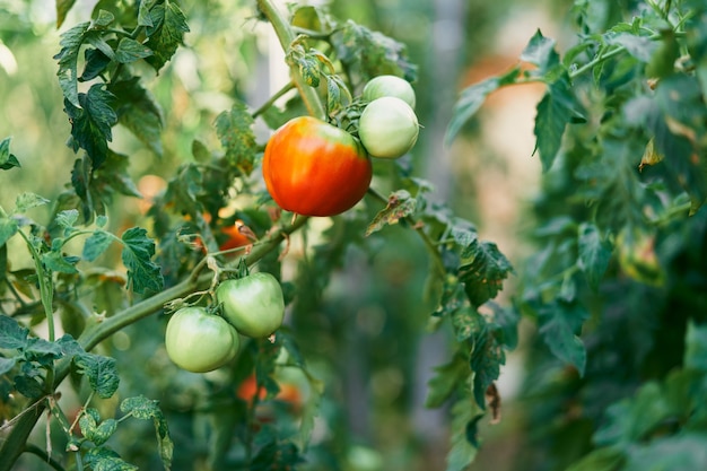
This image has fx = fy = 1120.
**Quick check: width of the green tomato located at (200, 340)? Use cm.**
About 5.0 centimeters across.

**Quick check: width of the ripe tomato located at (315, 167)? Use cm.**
About 7.5 centimeters across.

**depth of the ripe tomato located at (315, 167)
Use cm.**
Around 76.8 centimeters.

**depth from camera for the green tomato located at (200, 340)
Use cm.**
I'd say 76.2 centimeters.

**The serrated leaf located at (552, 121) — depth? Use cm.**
79.0 centimeters.

